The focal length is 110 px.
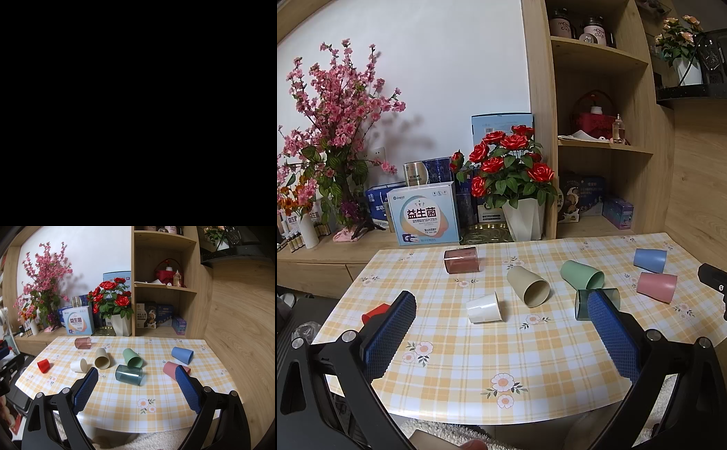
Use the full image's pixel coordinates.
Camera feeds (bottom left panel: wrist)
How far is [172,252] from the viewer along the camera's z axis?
2.225 ft

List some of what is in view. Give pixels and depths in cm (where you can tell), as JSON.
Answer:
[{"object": "beige cup", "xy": [102, 358]}, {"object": "teal cup", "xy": [129, 374], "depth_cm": 37.5}]

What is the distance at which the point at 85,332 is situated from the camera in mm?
846

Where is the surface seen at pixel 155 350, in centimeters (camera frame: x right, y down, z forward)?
(11.6, 5.9, 60.8)

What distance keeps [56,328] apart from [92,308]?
60.1 cm

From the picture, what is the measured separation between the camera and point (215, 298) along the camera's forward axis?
20.40 inches

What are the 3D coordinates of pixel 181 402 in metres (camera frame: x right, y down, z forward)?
(0.166, 0.226, 0.310)

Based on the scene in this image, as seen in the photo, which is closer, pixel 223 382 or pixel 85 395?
pixel 85 395

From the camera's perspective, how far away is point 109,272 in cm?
84.3

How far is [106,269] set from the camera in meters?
0.826

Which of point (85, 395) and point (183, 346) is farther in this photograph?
point (183, 346)

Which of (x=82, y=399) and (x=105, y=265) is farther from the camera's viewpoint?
(x=105, y=265)

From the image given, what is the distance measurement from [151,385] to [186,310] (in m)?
0.660

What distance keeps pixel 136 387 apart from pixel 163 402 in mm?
120

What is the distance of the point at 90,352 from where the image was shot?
58.6cm

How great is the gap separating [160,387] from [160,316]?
709 mm

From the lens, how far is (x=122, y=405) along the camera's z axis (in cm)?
31.5

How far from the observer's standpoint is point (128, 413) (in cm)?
28.9
